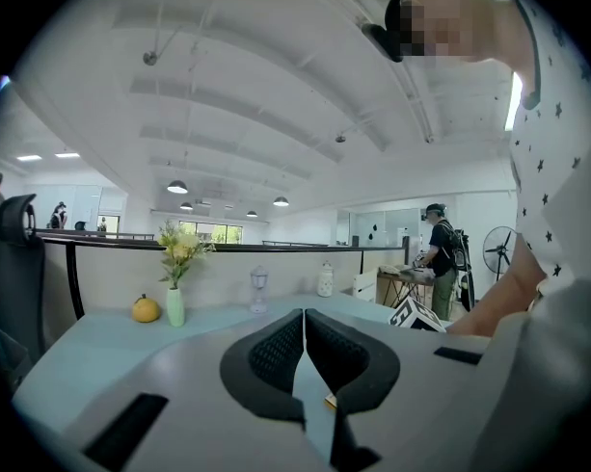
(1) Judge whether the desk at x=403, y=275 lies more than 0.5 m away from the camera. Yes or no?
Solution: yes
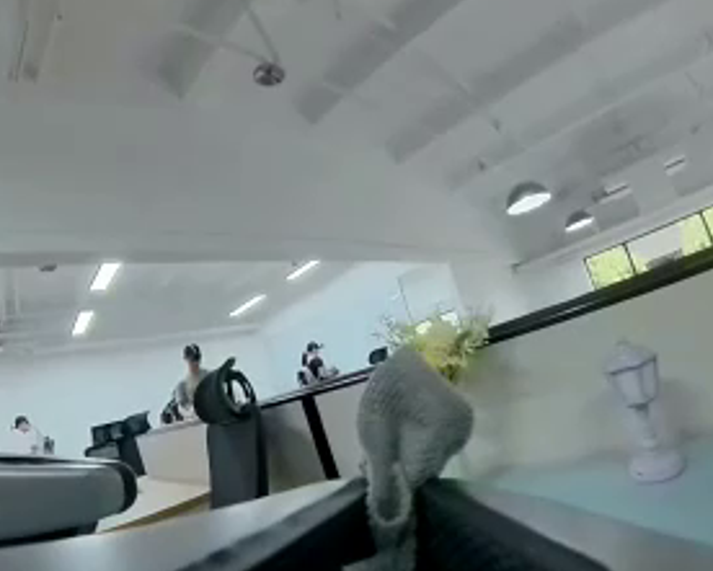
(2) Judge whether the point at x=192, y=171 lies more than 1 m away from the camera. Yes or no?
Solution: yes
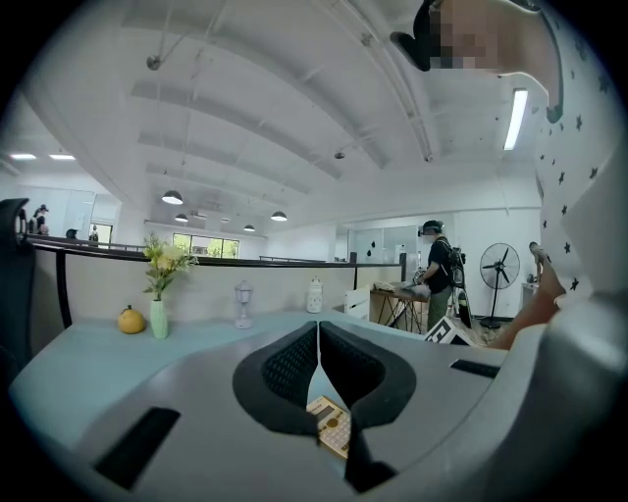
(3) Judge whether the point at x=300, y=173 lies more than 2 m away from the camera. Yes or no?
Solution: yes
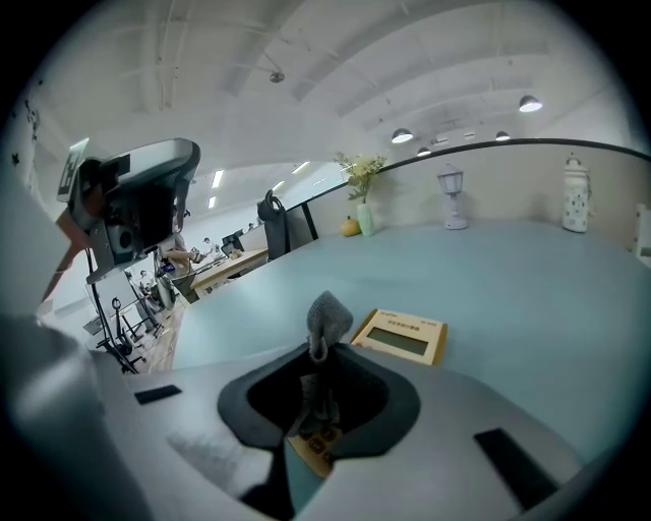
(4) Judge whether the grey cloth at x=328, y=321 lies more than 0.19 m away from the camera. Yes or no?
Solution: no
